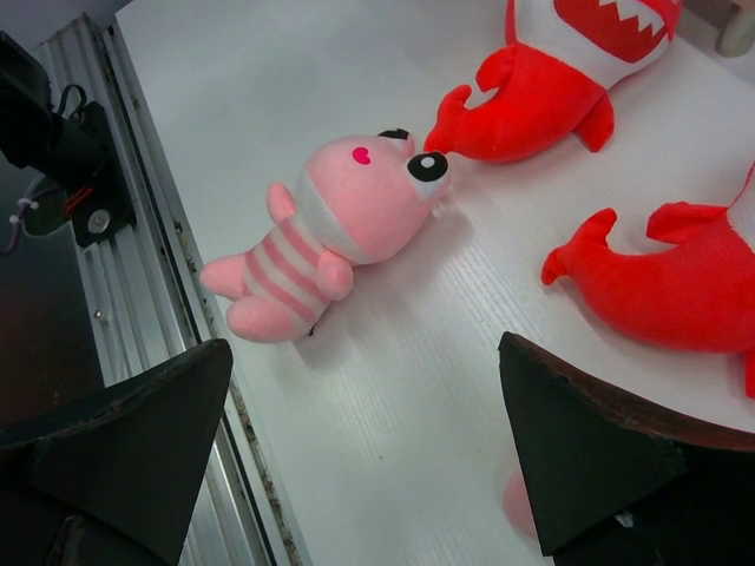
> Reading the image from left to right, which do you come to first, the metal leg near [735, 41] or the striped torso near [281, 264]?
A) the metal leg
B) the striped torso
B) the striped torso
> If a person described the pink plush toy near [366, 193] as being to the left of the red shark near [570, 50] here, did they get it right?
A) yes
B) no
A) yes
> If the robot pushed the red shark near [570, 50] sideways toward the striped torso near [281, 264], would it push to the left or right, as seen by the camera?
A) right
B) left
B) left
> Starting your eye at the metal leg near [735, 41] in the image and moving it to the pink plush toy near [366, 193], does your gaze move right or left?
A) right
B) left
B) left
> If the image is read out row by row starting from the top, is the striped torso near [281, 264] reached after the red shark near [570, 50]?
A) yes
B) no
A) yes
